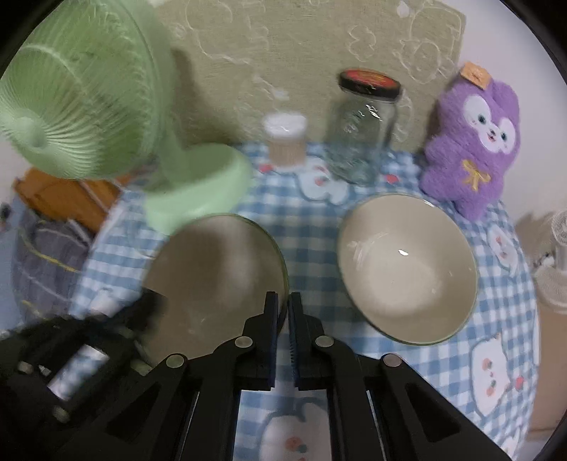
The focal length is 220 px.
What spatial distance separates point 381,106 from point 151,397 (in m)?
0.269

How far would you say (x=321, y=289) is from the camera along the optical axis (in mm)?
205

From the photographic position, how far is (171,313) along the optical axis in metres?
0.148

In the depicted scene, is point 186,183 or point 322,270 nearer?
point 322,270

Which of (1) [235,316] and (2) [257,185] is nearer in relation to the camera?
(1) [235,316]

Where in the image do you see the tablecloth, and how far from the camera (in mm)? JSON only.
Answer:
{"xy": [307, 227], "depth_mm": 242}

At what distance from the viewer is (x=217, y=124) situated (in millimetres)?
306

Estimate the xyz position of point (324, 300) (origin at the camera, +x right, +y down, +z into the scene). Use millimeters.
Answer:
(40, 53, 199)

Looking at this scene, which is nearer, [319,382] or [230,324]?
[319,382]

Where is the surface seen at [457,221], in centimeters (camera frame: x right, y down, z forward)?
(24.3, -3.1, 22.9)

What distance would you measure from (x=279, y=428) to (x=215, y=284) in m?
0.141

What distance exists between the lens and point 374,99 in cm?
16.7

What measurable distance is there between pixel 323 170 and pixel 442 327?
0.799 feet

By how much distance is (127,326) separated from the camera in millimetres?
99

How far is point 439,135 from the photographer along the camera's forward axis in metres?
0.212

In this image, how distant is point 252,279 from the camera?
0.166m

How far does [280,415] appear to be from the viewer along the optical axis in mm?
146

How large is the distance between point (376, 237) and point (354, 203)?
9.1 centimetres
